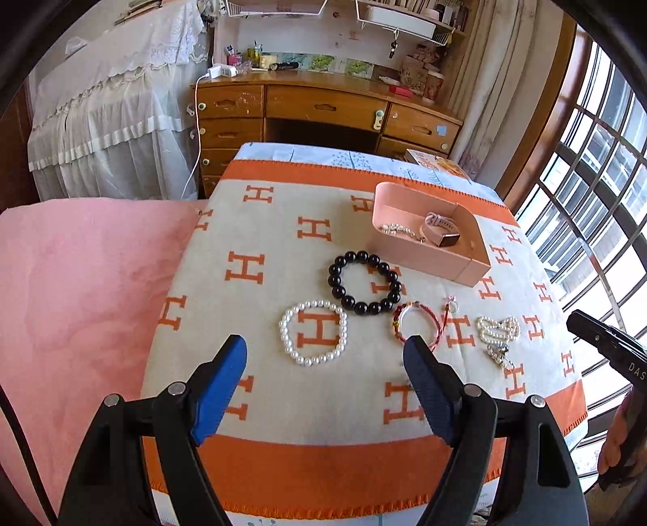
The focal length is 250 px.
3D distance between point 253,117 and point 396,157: 65 centimeters
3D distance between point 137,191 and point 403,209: 136 centimeters
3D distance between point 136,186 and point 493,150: 177 centimeters
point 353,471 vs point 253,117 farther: point 253,117
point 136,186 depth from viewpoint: 100 centimeters
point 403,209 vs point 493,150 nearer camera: point 403,209
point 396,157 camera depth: 100 centimeters
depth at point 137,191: 103 centimeters
